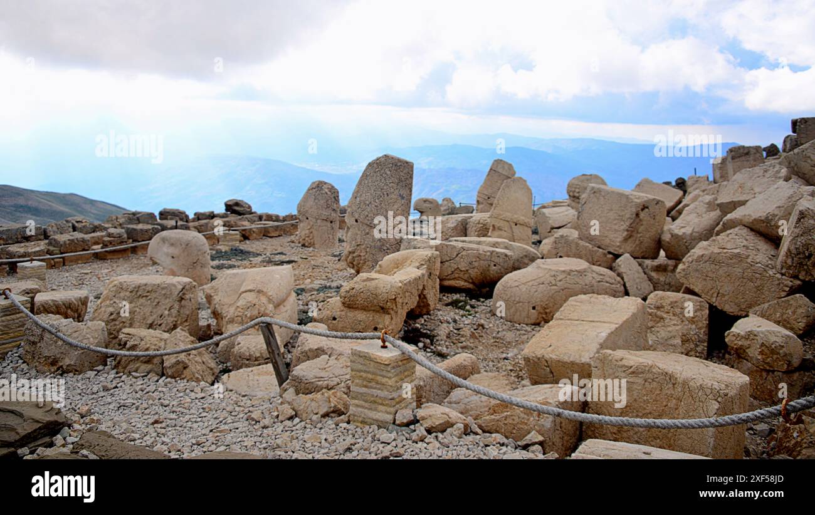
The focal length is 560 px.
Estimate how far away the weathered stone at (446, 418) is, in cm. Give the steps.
Edges: (416, 419), (468, 420)
Real span: about 31.9 cm
Span in the image = sqrt((468 - 416)^2 + (420 - 419)^2) = 52 px
Depth = focal length * real span / span in the image = 560 * 31.9 / 52 = 343.5 cm
